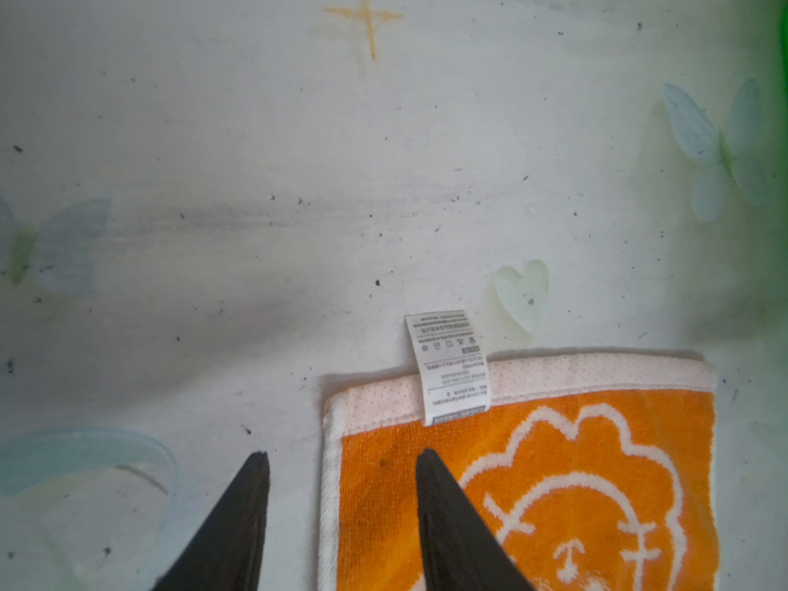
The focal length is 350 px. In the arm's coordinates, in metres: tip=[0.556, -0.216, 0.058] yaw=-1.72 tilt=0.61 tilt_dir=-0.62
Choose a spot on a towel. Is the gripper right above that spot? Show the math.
Towel: pixel (558, 459)
Where the gripper would land: (308, 425)
Gap right in the image ≈ 0.125 m
Gap up in the image ≈ -0.028 m
Image right, in the arm's axes = (cos(yaw), sin(yaw)) = (cos(-1.72), sin(-1.72)) = (-0.149, -0.989)
Image up, in the arm's axes = (-sin(yaw), cos(yaw)) = (0.989, -0.149)
Move = gap right · image right + gap up · image up = 0.125 · (-0.149, -0.989) + (-0.028) · (0.989, -0.149) = (-0.046, -0.119) m
New position = tip + move = (0.556, -0.216) + (-0.046, -0.119) = (0.510, -0.335) m
Length of the move = √((-0.046)² + (-0.119)²) = 0.128 m
Lined up (within 0.02 m)? 0.128 ≥ 0.02, so no
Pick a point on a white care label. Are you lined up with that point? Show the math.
White care label: pixel (448, 363)
Where the gripper would land: (308, 425)
Gap right in the image ≈ 0.062 m
Gap up in the image ≈ 0.019 m
Image right, in the arm's axes = (cos(yaw), sin(yaw)) = (cos(-1.72), sin(-1.72)) = (-0.149, -0.989)
Image up, in the arm's axes = (-sin(yaw), cos(yaw)) = (0.989, -0.149)
Move = gap right · image right + gap up · image up = 0.062 · (-0.149, -0.989) + 0.019 · (0.989, -0.149) = (0.010, -0.064) m
New position = tip + move = (0.556, -0.216) + (0.010, -0.064) = (0.566, -0.280) m
Length of the move = √(0.010² + (-0.064)²) = 0.065 m
Lined up (within 0.02 m)? 0.065 ≥ 0.02, so no
